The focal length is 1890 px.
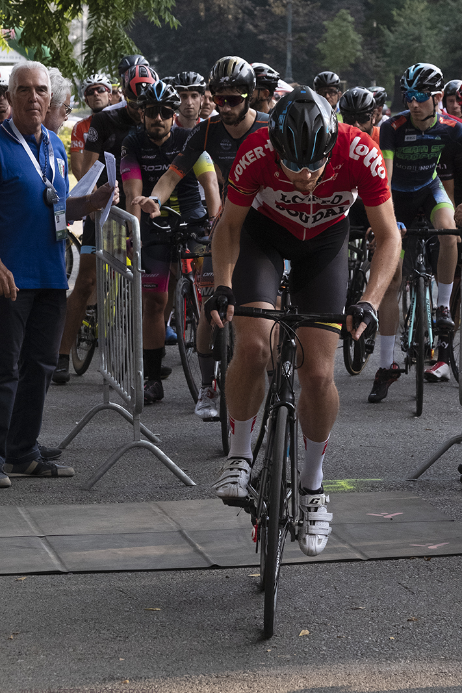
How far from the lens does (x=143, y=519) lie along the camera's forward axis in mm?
10034

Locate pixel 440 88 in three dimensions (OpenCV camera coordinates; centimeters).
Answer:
(172, -212, 1552)

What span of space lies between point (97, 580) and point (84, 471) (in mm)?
3439

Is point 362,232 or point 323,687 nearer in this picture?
point 323,687

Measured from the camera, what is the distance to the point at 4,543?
925 cm

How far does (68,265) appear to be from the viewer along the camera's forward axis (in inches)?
922

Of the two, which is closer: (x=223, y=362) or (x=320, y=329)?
(x=320, y=329)

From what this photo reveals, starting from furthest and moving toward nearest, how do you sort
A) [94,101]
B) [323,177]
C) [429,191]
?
[94,101] > [429,191] > [323,177]

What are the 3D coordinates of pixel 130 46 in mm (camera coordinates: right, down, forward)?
(-1290, -3844, 24243)

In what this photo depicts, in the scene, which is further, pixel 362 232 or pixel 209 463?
pixel 362 232

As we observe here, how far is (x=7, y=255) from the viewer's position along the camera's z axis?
10.9 metres

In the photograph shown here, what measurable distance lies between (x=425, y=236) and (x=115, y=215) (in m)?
3.62

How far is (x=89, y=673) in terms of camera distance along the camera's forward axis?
677cm

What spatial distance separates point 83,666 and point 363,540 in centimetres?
283

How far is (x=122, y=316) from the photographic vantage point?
11.6 metres

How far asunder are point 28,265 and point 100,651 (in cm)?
425

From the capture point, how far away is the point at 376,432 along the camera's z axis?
1393 centimetres

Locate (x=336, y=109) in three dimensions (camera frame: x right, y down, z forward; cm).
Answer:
(118, -265, 2113)

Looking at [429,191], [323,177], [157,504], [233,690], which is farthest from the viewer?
[429,191]

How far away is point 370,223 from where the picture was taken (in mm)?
8217

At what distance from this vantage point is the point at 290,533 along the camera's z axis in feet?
26.6

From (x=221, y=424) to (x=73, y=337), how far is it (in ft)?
12.7

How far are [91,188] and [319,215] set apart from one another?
333 centimetres
